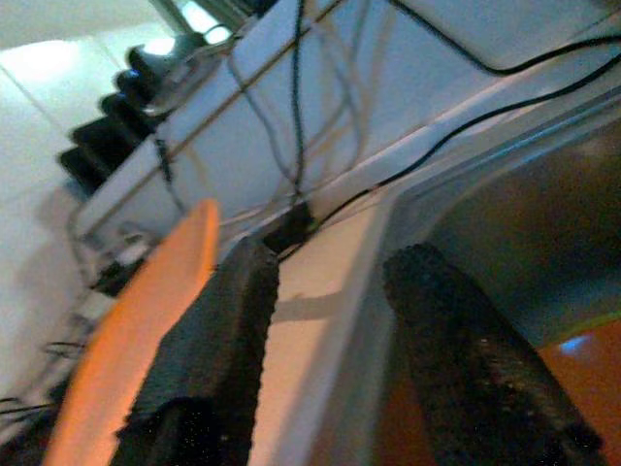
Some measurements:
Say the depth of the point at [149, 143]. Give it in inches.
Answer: ~22.8 in
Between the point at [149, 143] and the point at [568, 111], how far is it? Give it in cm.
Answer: ~52.7 cm
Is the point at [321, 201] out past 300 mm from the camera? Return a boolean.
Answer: True
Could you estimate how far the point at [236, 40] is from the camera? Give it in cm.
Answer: ~46.4 cm
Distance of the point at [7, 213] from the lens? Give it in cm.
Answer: ~74.3 cm
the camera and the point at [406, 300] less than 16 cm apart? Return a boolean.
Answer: True
